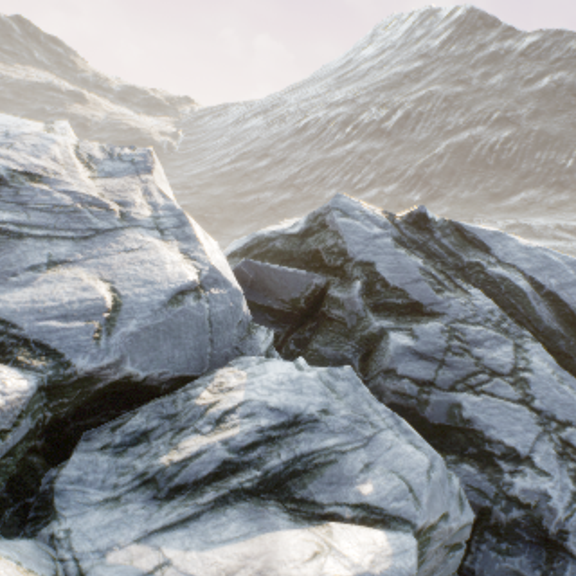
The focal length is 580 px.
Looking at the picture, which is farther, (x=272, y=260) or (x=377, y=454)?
(x=272, y=260)

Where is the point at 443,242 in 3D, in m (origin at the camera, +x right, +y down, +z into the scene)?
(4.93, -1.45, 18.18)

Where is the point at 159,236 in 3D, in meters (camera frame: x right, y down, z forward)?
(-3.11, -1.24, 13.94)

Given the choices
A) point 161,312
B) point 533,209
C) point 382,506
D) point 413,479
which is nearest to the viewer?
point 382,506

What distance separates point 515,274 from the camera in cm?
1683

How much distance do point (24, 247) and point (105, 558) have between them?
6.80 m

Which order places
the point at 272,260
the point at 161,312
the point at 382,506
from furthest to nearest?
the point at 272,260
the point at 161,312
the point at 382,506

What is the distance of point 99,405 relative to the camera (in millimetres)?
10620

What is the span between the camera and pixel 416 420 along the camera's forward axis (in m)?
13.1

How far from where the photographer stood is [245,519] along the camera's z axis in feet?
28.8

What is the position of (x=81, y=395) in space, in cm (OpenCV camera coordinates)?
(-350, 182, 983)

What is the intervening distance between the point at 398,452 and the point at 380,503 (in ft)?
4.51

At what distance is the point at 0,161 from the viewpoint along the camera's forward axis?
13592mm

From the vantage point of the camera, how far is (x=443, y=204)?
251 ft

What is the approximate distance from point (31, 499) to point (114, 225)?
6.41 metres

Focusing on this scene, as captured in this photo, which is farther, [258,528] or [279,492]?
[279,492]

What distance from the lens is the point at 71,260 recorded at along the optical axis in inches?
479

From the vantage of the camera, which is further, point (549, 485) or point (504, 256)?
point (504, 256)

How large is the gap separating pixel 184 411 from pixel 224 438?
4.11ft

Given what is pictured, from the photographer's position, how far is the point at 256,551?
8013mm

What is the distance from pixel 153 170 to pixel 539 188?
230 feet

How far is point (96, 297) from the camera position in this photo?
11132mm

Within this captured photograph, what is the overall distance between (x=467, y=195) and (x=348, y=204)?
63757 millimetres
